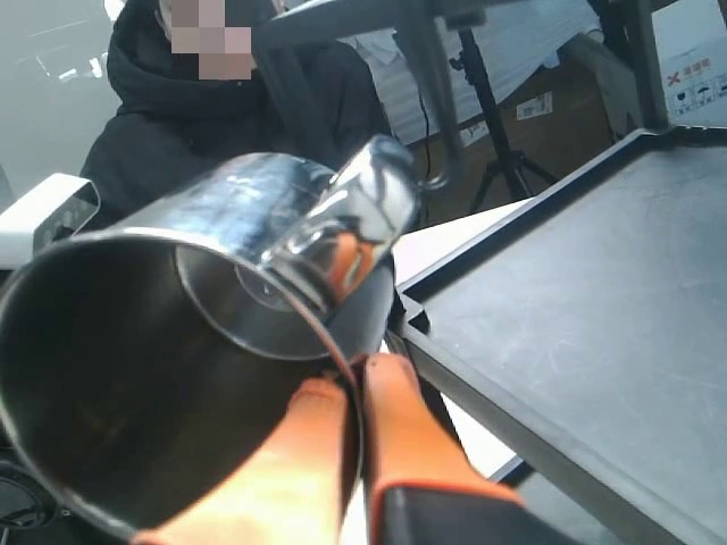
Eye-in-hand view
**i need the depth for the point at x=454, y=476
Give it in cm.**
7.3 cm

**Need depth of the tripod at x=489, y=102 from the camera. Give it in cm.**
131.8 cm

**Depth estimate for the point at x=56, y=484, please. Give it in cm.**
12.3 cm

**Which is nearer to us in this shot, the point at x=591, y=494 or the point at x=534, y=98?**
the point at x=591, y=494

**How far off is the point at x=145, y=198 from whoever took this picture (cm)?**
76.3 cm

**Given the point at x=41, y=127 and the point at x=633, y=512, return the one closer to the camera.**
the point at x=633, y=512

